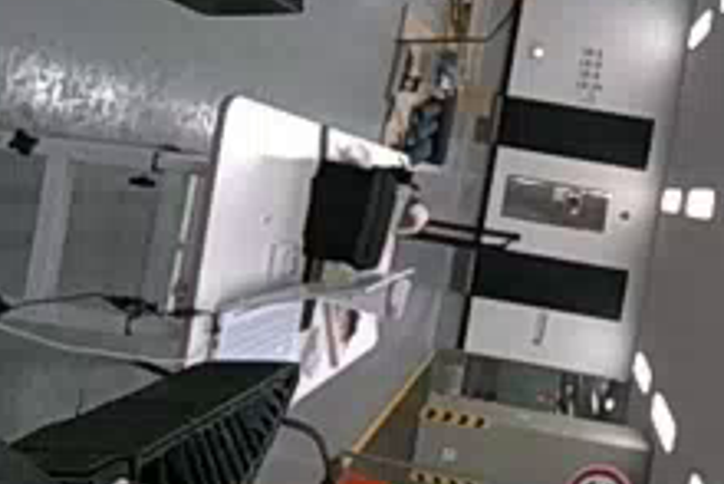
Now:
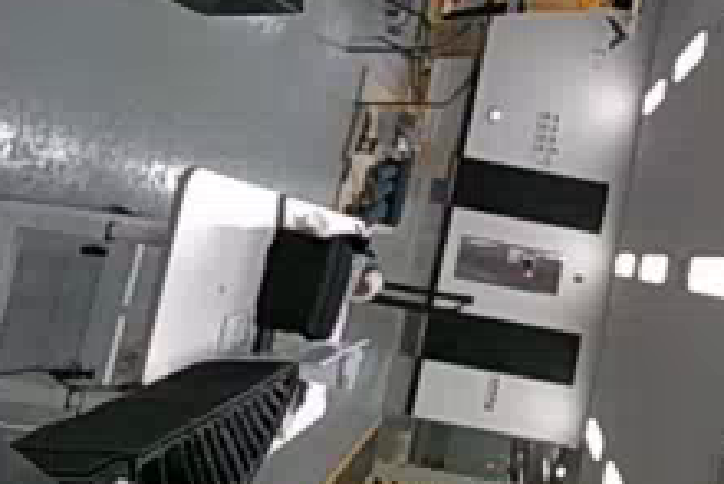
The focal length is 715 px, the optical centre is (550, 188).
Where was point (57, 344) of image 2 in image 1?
[121, 270]
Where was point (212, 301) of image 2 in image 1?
[258, 234]
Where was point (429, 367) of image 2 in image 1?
[478, 303]
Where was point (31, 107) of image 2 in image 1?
[77, 50]
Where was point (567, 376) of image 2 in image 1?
[615, 312]
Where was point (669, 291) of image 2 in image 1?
[717, 226]
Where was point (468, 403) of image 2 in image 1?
[518, 338]
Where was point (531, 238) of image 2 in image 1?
[576, 176]
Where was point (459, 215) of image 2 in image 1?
[504, 154]
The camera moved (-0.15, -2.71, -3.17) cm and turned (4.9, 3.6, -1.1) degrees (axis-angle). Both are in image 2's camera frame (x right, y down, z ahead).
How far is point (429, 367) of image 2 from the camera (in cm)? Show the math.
Same point in image 1: (478, 303)
Lens distortion: small
With the camera's turn undone = (478, 303) rotated by (-4.9, -3.6, 1.1) degrees = (428, 366)
Parallax in x = 428 - 429 = -1 px, too small to triangulate
Depth: about 1033.3 cm
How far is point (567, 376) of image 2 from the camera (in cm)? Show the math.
Same point in image 1: (615, 312)
Lens distortion: small
With the camera's turn undone = (615, 312) rotated by (-4.9, -3.6, 1.1) degrees = (568, 376)
Parallax in x = 568 - 567 = 1 px, too small to triangulate
Depth: about 1037.2 cm
